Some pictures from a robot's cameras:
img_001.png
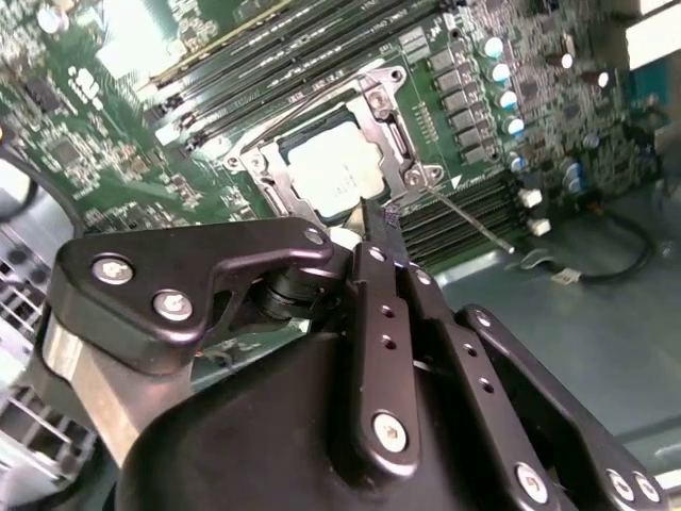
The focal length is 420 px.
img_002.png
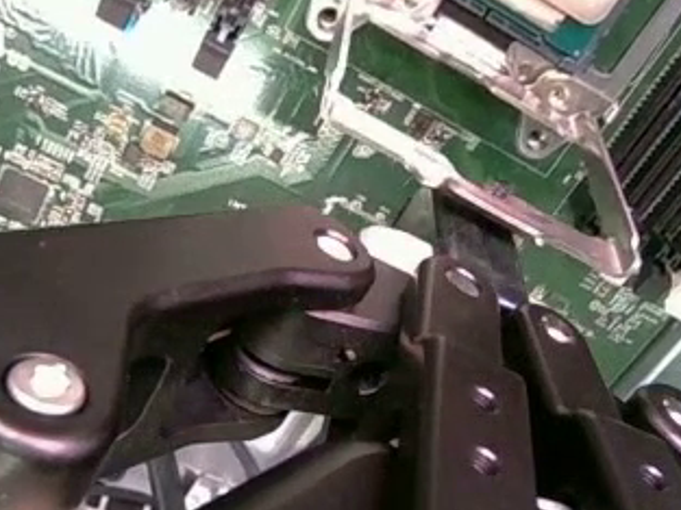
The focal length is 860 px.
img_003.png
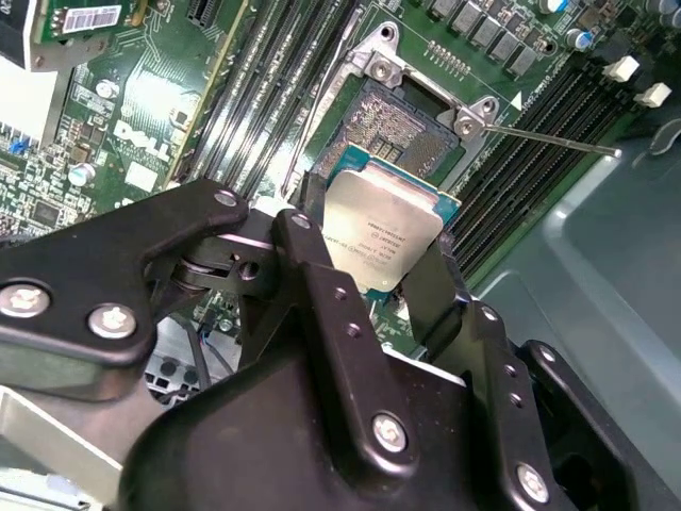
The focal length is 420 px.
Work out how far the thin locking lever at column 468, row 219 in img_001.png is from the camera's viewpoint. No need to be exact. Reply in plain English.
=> Maybe 9 inches.
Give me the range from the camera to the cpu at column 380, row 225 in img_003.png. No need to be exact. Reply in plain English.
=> Its depth is about 6 inches.
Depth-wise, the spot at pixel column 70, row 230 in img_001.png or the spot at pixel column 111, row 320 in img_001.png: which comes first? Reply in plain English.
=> The spot at pixel column 111, row 320 in img_001.png is nearer the lens.
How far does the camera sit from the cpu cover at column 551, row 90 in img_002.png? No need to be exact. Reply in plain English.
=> Looks like 8 inches.
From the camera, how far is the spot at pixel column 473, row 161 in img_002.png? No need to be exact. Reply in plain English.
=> Depth: 8 inches.
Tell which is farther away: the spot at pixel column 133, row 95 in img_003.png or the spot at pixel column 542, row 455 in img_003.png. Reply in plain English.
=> Looks like the spot at pixel column 133, row 95 in img_003.png.
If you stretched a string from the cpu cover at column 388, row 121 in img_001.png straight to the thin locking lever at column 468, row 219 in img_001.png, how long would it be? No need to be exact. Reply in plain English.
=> About 3 inches.
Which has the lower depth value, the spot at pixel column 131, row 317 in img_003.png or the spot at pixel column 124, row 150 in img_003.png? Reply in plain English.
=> The spot at pixel column 131, row 317 in img_003.png is nearer the lens.
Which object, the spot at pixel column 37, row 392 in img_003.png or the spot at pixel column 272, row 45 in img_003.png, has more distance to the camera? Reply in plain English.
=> The spot at pixel column 272, row 45 in img_003.png, I'd say.
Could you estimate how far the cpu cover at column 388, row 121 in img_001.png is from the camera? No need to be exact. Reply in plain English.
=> It's 8 inches away.
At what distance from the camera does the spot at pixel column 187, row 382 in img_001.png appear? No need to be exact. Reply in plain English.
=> The spot at pixel column 187, row 382 in img_001.png sits about 3 inches away.
